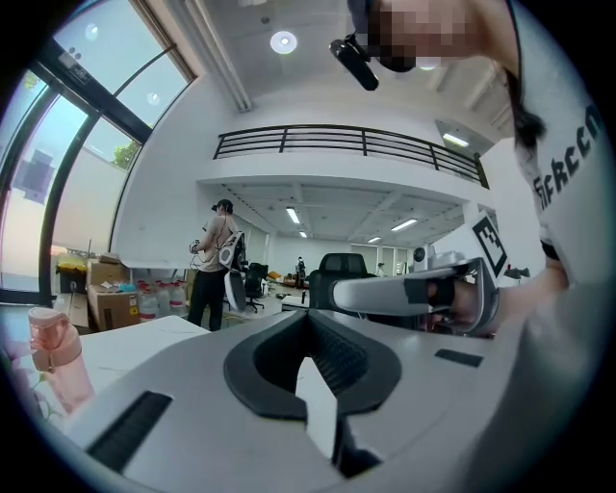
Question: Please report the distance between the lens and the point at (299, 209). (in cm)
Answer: 375.0 centimeters

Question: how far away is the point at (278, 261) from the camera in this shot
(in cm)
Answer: 513.6 centimeters

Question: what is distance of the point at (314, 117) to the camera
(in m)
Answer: 2.392 meters

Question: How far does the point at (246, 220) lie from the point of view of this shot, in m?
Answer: 4.113 meters

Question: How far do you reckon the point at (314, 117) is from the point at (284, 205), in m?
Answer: 2.085 meters

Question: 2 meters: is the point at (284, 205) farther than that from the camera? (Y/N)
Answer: Y

